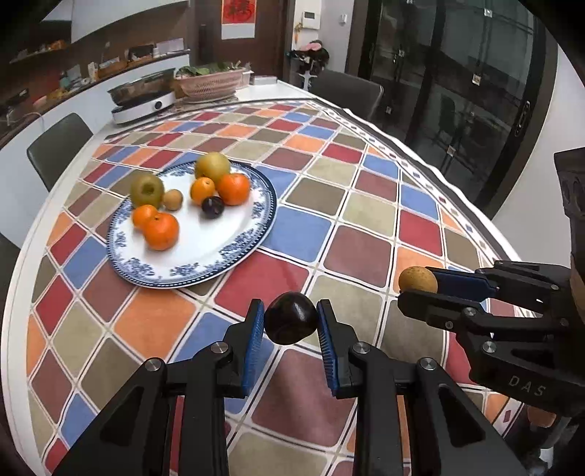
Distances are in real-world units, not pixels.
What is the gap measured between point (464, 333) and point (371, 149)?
1.386 feet

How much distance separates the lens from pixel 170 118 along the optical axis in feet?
1.692

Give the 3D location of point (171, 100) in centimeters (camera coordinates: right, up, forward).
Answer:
(-40.9, 51.0, 57.1)

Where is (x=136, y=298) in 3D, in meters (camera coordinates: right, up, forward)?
(-0.150, -0.049, 0.180)

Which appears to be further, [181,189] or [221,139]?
[221,139]

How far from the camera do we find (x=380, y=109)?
145.6cm

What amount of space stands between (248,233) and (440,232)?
262 mm

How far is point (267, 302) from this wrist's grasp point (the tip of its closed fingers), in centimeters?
6.6

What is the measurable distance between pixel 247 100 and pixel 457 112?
118.0cm

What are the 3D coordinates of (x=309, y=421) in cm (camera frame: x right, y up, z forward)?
(1.4, -12.7, 13.0)

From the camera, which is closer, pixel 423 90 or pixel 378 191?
pixel 378 191

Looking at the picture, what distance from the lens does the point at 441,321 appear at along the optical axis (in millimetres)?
98

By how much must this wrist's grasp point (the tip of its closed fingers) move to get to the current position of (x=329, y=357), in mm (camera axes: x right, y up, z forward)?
(16, -9, -49)

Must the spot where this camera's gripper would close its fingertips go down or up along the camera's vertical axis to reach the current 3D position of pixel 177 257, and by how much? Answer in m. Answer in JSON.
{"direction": "up", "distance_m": 0.026}

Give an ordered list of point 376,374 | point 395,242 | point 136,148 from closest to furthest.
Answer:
point 376,374, point 395,242, point 136,148

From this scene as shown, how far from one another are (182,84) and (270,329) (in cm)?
79.1

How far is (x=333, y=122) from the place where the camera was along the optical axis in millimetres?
503

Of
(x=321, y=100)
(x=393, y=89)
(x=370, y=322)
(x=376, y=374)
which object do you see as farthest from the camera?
(x=393, y=89)

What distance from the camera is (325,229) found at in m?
0.253

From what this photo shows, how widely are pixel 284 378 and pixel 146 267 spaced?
16.7cm

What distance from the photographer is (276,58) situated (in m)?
1.728

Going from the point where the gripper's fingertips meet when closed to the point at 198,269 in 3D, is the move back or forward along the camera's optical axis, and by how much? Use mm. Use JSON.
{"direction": "forward", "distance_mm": 65}

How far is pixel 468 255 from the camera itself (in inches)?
9.71

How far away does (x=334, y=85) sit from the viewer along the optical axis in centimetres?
69.0

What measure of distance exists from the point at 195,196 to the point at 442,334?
0.310 m

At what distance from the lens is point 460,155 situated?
0.954 meters

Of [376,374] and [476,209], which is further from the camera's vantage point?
[476,209]
